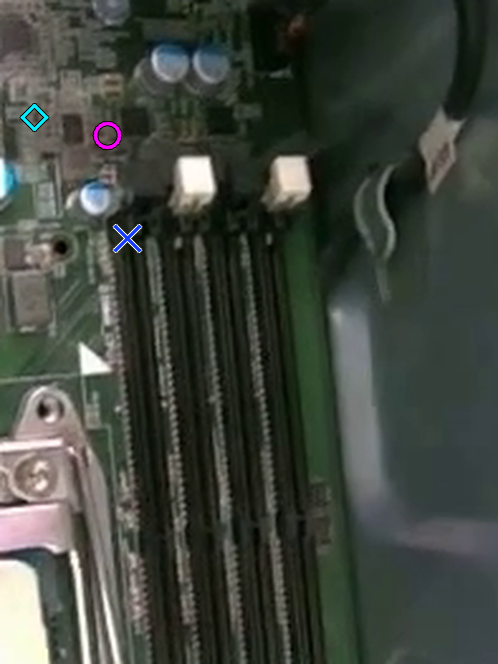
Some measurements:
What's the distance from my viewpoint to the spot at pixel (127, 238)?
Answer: Around 0.199 m.
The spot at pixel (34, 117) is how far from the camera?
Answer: Around 0.200 m.
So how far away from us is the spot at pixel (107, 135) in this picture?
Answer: Around 0.206 m.
